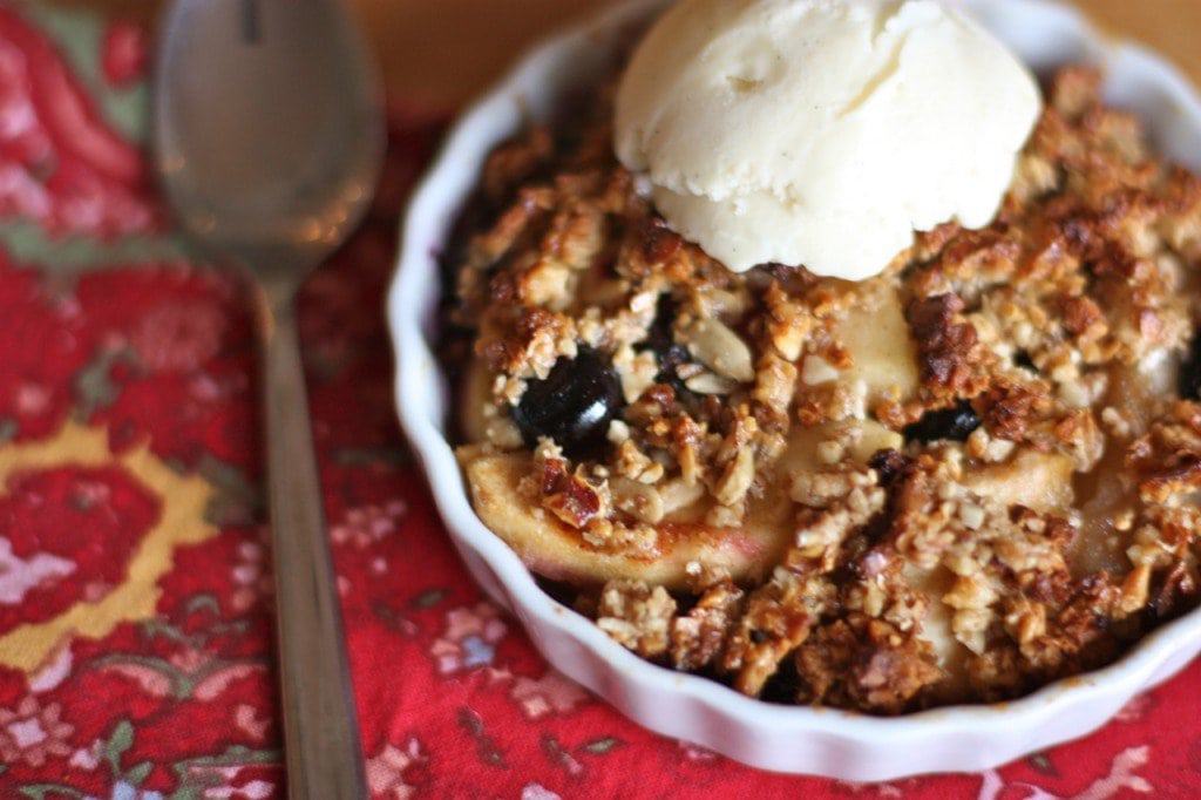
How wide must the gripper open to fit around the blueberry near (571, 405)? (in mm) A rough figure will do.
15 mm
